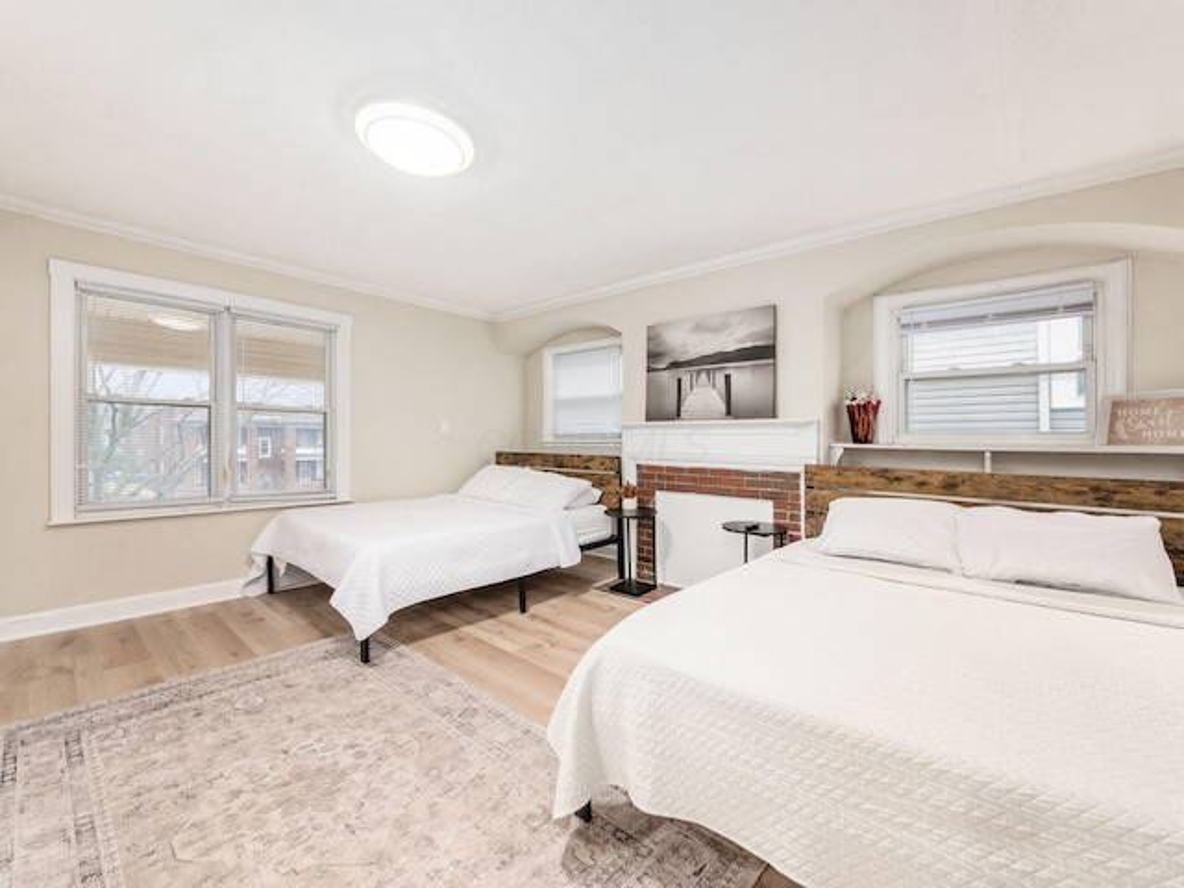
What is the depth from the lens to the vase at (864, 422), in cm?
313.1
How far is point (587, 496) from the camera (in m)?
4.164
